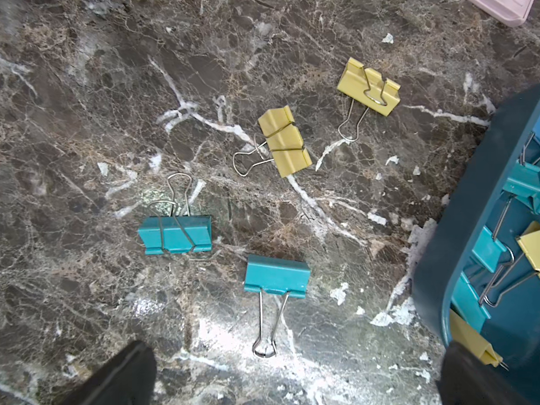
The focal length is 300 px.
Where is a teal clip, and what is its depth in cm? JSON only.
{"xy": [276, 276], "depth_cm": 23.7}
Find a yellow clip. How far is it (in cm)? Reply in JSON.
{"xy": [537, 242], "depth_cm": 26.2}
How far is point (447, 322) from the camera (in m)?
0.204
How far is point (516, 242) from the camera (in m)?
0.276
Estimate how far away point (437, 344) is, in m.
0.270
